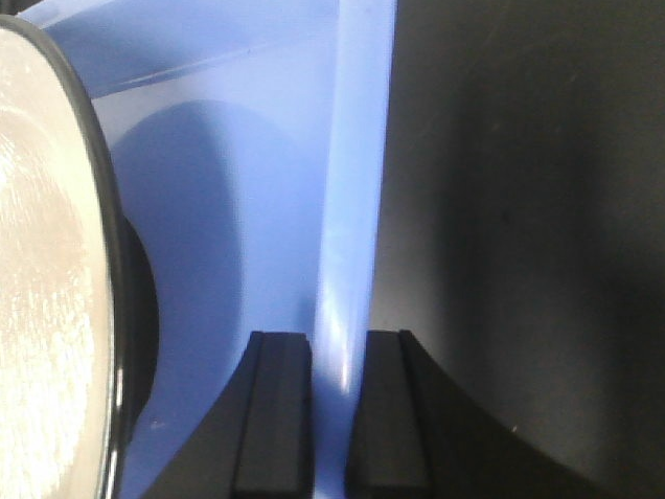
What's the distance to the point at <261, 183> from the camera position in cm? About 16.7 cm.
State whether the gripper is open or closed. It looks nearly closed, with only a narrow gap between its fingers where the blue rim passes.
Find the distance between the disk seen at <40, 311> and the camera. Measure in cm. About 17.0 cm.
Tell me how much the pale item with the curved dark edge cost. I can't tell its price from the photo.
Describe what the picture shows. Two black gripper fingers sit on either side of the rim of a blue container, with a pale, rounded object with a black edge at the left and a dark surface at the right.
